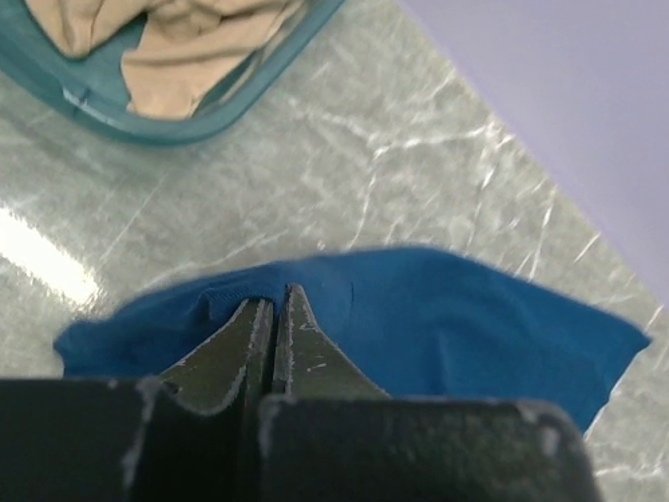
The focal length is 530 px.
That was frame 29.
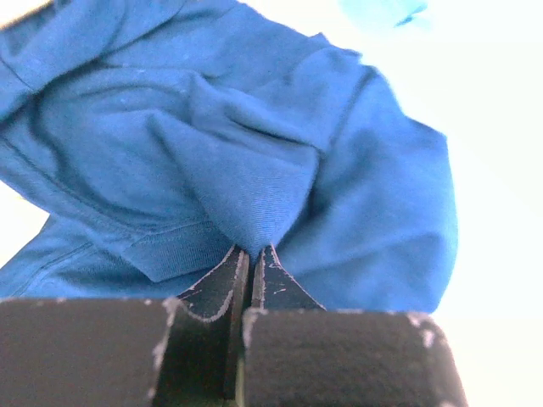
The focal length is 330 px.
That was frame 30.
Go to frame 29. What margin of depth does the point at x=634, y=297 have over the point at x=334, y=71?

It's 20.2 cm farther away.

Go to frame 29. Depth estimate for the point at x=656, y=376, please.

That's 69.6 cm.

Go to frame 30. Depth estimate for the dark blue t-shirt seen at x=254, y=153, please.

Its depth is about 17.3 cm.

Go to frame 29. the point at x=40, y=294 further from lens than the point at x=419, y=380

No.

